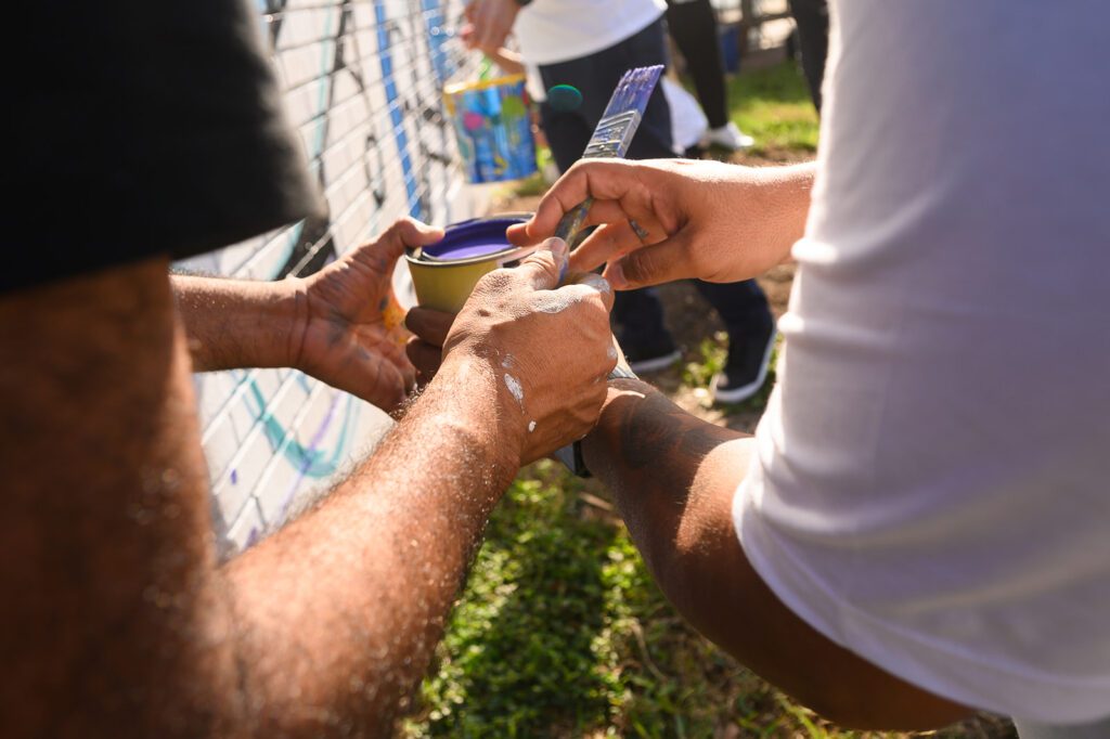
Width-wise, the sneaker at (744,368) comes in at 0.1 m.
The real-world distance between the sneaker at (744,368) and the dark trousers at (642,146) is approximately 0.6 m.
